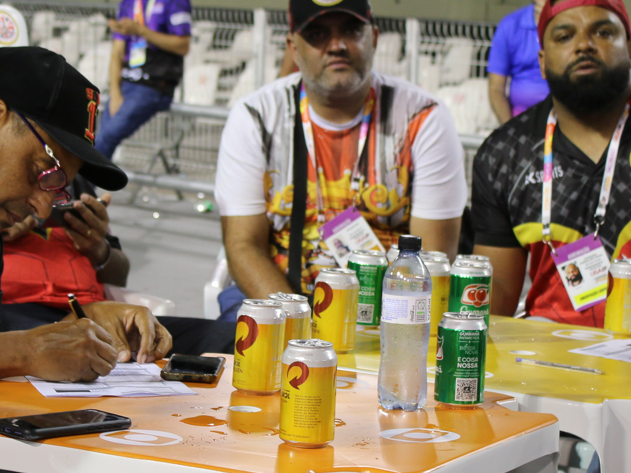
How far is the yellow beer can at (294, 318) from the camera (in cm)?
215.8
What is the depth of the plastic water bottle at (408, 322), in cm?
203.3
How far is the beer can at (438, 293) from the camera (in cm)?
245.9
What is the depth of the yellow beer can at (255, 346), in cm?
210.4
